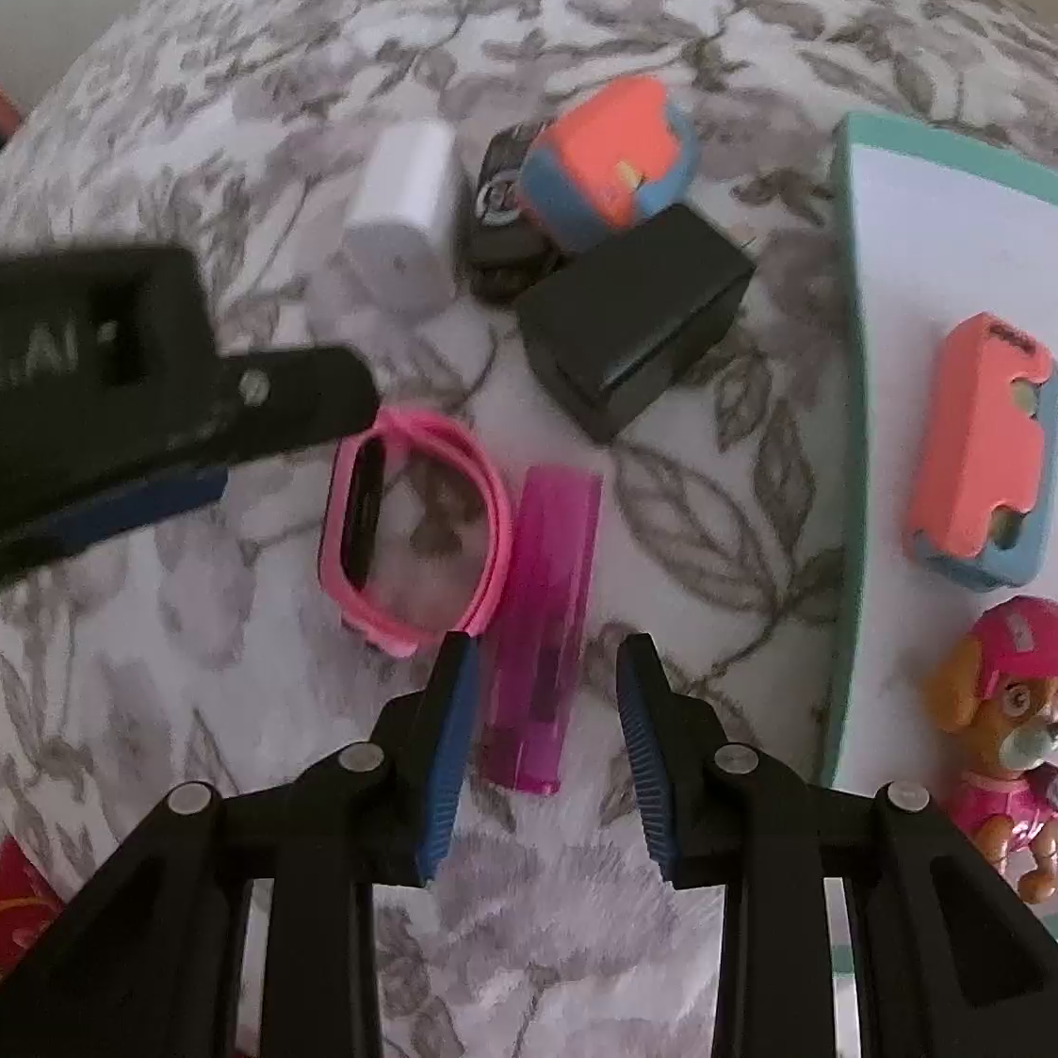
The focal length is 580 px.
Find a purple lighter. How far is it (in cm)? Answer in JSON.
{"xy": [541, 616], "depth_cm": 13.4}
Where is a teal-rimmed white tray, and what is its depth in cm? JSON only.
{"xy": [863, 399], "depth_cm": 11.5}
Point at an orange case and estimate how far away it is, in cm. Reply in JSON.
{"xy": [984, 447], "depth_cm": 11.0}
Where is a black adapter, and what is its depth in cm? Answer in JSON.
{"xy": [635, 315], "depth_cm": 11.6}
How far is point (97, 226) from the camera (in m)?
0.23
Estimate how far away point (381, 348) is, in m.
0.17
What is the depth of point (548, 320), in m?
0.12
